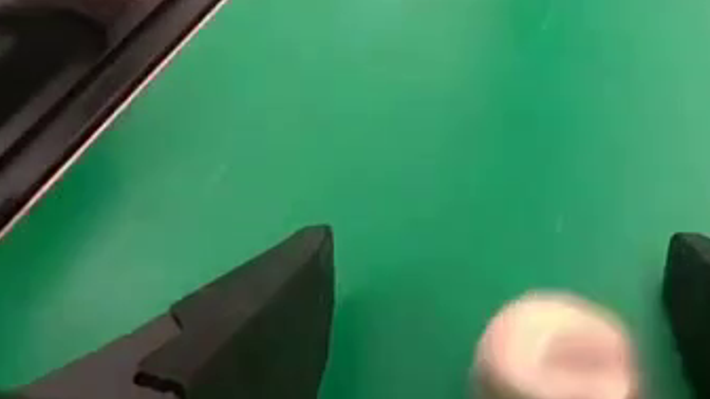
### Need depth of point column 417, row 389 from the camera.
0.102 metres

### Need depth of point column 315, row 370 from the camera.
0.098 metres

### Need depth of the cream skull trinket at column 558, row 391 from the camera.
0.081 metres

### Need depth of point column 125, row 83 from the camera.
0.166 metres

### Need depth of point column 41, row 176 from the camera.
0.151 metres

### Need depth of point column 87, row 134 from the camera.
0.156 metres

